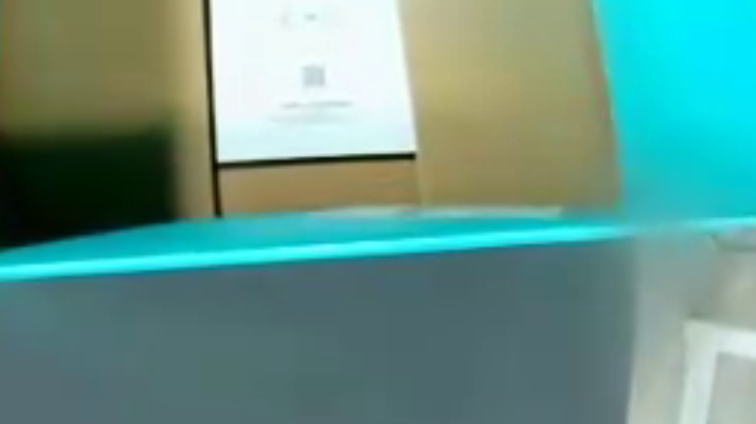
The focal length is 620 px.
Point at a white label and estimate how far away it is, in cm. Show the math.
Pixel: (309, 82)
Edge pixels: (209, 38), (398, 28)
Size in the image = √((398 − 209)² + (38 − 28)²) = 189 px
Actual size ≈ 11.2 cm
Depth = focal length × actual size ÷ size in the image = 620 × 11.2 ÷ 189 = 36.7 cm
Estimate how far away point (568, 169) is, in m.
0.344
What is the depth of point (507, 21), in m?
0.345
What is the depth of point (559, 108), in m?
0.345
